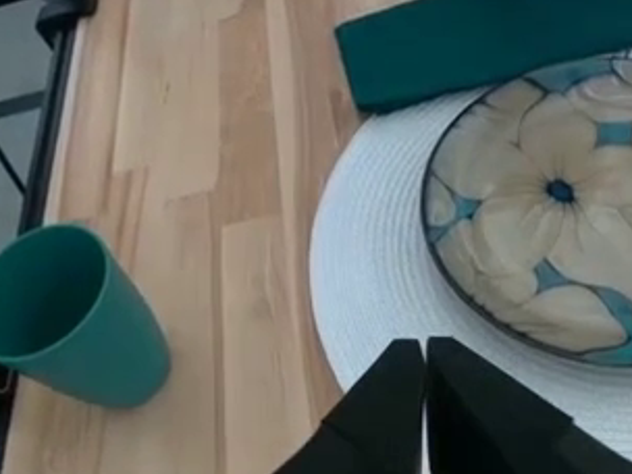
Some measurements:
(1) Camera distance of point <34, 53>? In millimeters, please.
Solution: About 2083 mm
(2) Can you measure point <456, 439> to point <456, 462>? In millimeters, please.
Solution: About 3 mm
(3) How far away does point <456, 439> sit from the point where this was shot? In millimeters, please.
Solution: About 81 mm
